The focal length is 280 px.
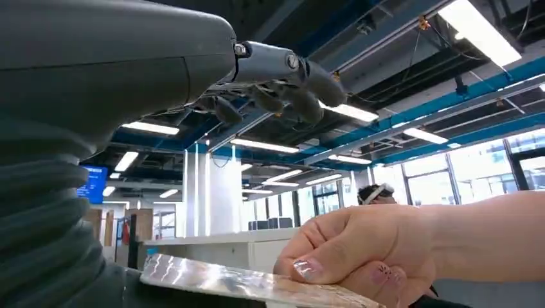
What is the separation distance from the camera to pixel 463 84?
3424 mm

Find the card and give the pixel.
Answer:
[250,285]

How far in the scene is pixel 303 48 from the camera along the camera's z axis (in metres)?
2.62

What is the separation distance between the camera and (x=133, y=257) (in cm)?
105.2

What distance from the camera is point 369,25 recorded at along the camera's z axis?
233.8cm

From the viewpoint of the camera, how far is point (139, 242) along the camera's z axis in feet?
3.53

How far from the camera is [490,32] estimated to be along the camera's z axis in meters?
2.16

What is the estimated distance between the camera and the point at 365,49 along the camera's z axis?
241.4cm

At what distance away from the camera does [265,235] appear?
379 mm
